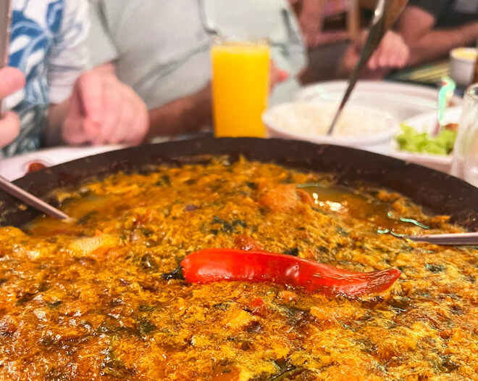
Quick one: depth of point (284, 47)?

approximately 51.4 inches

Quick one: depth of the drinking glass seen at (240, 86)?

approximately 34.6 inches

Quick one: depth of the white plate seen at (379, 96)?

approximately 38.9 inches

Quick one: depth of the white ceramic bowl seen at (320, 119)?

approximately 32.0 inches

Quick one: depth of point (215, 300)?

approximately 20.6 inches

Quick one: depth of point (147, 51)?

approximately 46.1 inches

